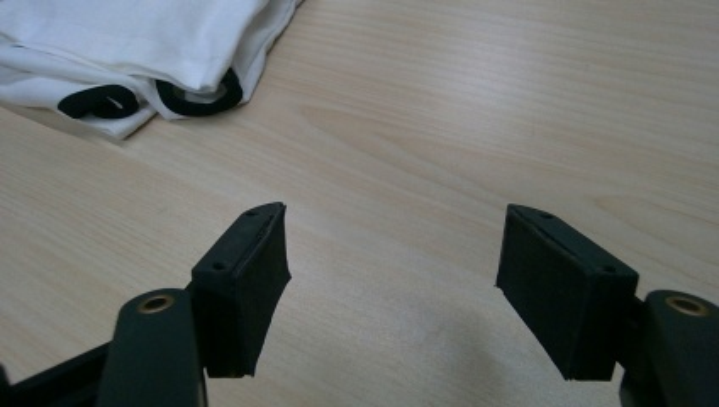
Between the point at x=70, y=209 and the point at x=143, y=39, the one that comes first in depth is the point at x=70, y=209.
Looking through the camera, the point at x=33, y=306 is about 145 mm away.
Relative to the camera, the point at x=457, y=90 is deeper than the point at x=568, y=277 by 128 mm.
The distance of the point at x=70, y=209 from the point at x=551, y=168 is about 223 mm.
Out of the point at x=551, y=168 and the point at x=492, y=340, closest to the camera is the point at x=492, y=340.
